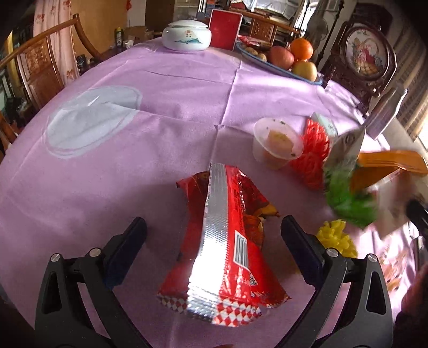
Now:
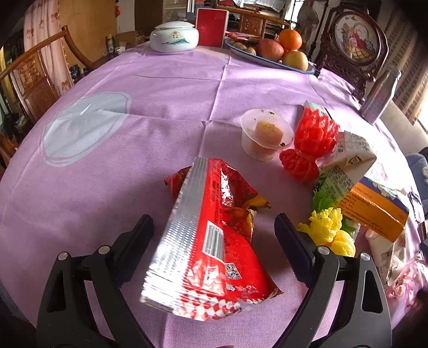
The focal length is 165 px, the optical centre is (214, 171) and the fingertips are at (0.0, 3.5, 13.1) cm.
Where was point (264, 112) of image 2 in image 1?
[276, 121]
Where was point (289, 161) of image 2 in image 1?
[302, 171]
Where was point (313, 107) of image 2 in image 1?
[321, 120]
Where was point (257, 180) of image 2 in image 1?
[268, 189]
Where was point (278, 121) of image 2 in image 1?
[288, 132]
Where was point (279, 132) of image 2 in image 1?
[290, 142]
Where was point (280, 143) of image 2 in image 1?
[290, 153]
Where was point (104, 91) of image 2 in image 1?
[113, 85]
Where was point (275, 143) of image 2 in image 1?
[286, 154]
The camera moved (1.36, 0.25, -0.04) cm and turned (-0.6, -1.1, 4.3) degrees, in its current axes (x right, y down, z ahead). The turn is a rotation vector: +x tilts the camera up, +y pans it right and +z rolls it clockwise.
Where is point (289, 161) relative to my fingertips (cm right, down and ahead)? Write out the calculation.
Match in image 1: (302, 171)
Lens distortion: too large to triangulate
Depth by eye ≈ 14.2 cm
Right of the camera ≈ 7.0 cm
Down from the camera ≈ -0.9 cm
Offset = (right, down, depth) - fingertips = (7.0, -0.9, 14.2) - (0.0, 3.5, 13.1) = (7.0, -4.4, 1.1) cm
Between the fingers? no
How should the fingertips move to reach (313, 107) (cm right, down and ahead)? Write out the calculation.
Match in image 1: (321, 120)
Lens distortion: too large to triangulate
Depth by eye ≈ 21.2 cm
Right of the camera ≈ 15.7 cm
Down from the camera ≈ -10.1 cm
Offset = (right, down, depth) - fingertips = (15.7, -10.1, 21.2) - (0.0, 3.5, 13.1) = (15.7, -13.6, 8.1) cm
Between the fingers? no
